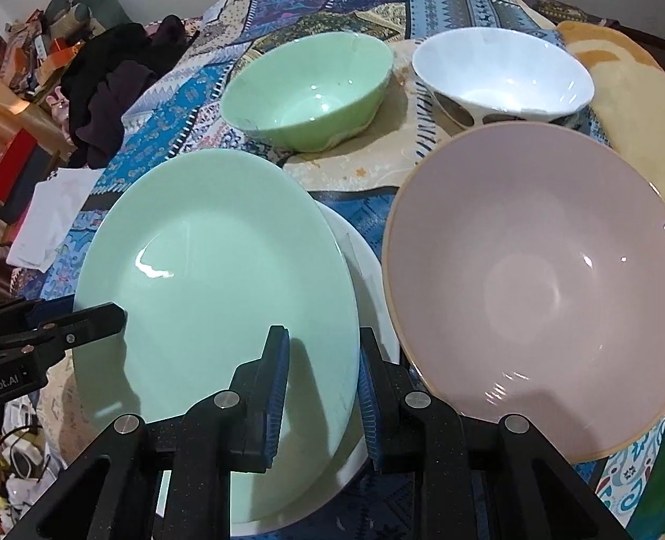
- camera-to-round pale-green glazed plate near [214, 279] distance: 14.9 cm
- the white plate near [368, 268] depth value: 14.9 cm
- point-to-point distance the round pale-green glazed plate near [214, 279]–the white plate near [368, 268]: 7.2 cm
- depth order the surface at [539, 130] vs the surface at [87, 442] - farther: the surface at [87, 442]
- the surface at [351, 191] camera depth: 20.0 cm
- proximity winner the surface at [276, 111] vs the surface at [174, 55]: the surface at [276, 111]
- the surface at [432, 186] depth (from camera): 14.4 cm
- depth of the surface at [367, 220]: 18.7 cm
